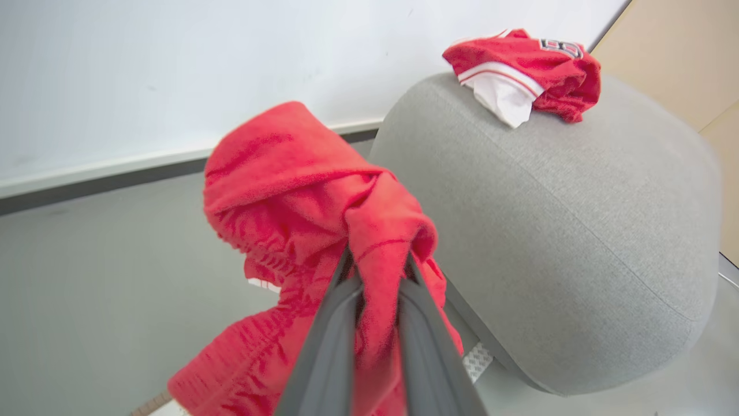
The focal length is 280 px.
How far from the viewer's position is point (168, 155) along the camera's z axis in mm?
528

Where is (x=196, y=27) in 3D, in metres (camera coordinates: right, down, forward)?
(-0.262, -0.292, 0.410)

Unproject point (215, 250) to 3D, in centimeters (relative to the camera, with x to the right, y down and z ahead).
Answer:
(-28.4, 5.6, 51.5)

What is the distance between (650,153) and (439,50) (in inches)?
21.19

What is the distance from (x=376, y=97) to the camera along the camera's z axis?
0.755m

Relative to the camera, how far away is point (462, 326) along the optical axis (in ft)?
1.820

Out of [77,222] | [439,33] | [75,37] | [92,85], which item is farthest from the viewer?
[439,33]

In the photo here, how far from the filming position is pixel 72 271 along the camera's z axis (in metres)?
0.421

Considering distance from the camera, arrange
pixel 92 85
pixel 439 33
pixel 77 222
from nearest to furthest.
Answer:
1. pixel 92 85
2. pixel 77 222
3. pixel 439 33

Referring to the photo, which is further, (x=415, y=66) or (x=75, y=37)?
(x=415, y=66)

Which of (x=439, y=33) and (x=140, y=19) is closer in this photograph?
(x=140, y=19)

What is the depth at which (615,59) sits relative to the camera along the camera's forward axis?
116.9 cm

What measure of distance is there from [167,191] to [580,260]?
28.04 inches

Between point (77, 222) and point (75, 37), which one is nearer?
point (75, 37)

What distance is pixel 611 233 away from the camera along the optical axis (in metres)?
0.339

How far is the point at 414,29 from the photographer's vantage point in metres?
0.649

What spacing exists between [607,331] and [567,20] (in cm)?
116.6

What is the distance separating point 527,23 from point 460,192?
2.636 feet

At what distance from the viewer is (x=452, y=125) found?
42.8cm

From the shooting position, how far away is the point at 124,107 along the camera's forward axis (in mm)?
433

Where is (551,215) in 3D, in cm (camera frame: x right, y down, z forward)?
(23.8, -0.7, 36.2)

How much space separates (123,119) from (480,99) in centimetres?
57.3

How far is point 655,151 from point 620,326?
329mm
